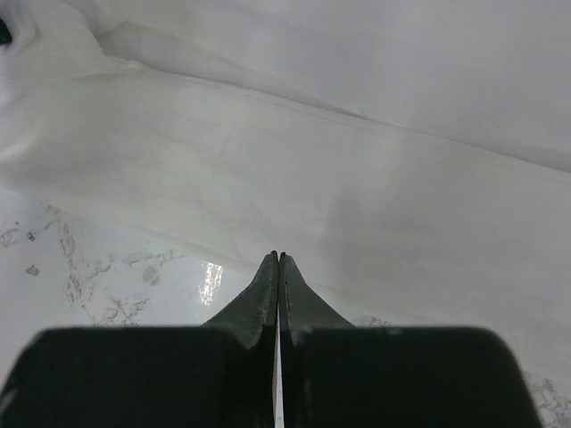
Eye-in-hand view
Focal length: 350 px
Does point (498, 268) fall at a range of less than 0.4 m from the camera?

yep

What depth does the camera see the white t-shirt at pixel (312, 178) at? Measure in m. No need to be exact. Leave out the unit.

0.21

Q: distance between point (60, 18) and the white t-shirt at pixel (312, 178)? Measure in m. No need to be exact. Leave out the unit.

0.19

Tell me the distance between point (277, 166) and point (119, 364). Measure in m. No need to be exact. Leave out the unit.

0.18

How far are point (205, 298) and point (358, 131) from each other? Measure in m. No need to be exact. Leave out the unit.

0.14

